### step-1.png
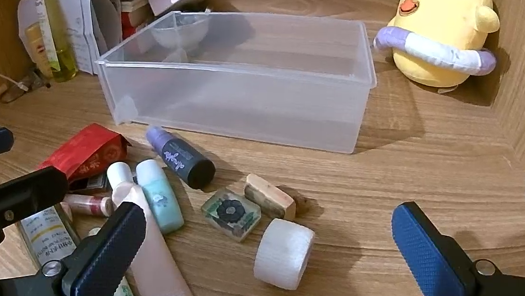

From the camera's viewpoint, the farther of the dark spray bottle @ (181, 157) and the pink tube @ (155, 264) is the dark spray bottle.
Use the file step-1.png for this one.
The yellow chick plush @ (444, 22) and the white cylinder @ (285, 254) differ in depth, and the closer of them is the white cylinder.
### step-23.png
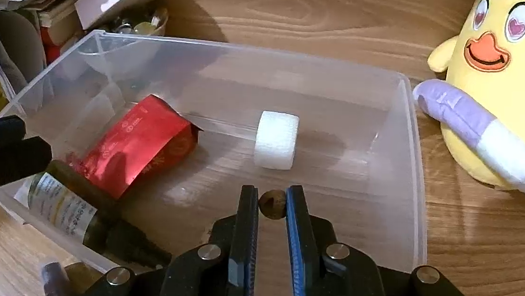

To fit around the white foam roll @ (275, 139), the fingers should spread 1.0 inches.
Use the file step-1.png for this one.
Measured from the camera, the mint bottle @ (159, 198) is 7.9 inches away.
